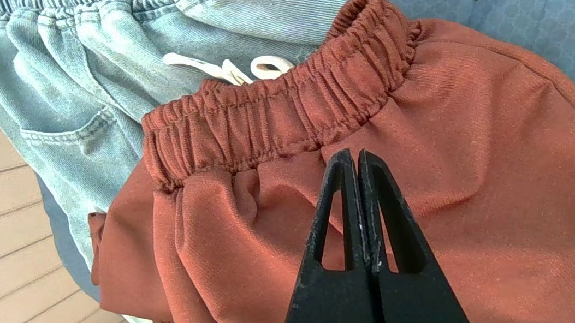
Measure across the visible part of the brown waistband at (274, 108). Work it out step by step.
Actual size ≈ 14.3 cm
Opposite edges: (154, 177), (419, 25)
Size in the image = √((419 - 154)² + (177 - 25)²) = 305 px
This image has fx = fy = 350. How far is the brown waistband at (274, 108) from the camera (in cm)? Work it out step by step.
Depth = focal length × actual size / size in the image = 350 × 14.3 / 305 = 16.4 cm
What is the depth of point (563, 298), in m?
0.15
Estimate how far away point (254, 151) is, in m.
0.15
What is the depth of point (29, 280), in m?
1.04
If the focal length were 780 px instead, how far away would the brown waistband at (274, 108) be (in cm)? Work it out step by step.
Depth = focal length × actual size / size in the image = 780 × 14.3 / 305 = 36.6 cm
